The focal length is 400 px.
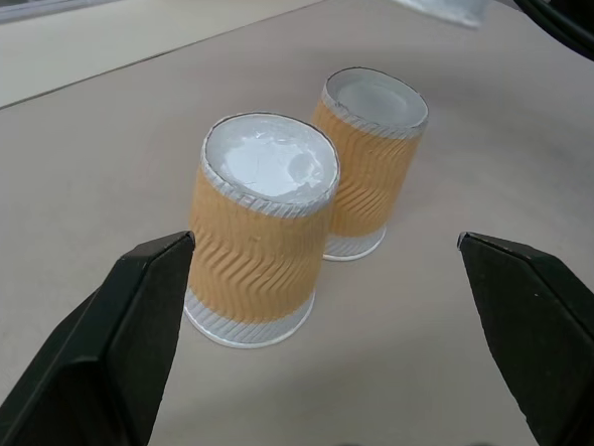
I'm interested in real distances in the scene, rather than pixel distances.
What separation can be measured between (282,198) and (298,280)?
0.042m

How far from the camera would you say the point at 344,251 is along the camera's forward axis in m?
0.224

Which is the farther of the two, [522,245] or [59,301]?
[59,301]

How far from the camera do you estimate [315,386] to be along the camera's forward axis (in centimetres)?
17.8

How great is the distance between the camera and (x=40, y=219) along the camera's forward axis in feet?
0.682

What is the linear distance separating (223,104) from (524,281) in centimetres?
27.3

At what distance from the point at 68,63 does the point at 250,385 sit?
28.5 centimetres

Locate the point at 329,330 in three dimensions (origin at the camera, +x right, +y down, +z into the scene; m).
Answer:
(0.016, 0.053, 0.198)

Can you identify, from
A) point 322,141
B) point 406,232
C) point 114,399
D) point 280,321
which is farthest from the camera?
point 406,232

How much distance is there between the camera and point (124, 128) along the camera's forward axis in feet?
0.881

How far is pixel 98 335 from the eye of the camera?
6.0 cm

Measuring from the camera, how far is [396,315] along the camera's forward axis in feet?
0.690

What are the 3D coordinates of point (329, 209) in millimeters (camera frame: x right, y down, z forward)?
(12, -5, 148)

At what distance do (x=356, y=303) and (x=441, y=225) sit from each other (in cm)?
9.2

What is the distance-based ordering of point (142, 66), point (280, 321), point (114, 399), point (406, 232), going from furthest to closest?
point (142, 66), point (406, 232), point (280, 321), point (114, 399)

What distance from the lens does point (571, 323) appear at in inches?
2.57

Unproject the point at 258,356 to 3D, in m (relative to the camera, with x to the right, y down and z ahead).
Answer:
(-0.018, 0.061, 0.182)

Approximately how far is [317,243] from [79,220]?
138 mm

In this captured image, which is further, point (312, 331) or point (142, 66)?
point (142, 66)

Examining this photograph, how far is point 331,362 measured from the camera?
18.6 centimetres

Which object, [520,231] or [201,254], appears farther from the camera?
[520,231]

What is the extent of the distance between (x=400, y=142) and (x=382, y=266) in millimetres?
79

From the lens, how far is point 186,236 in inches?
3.68
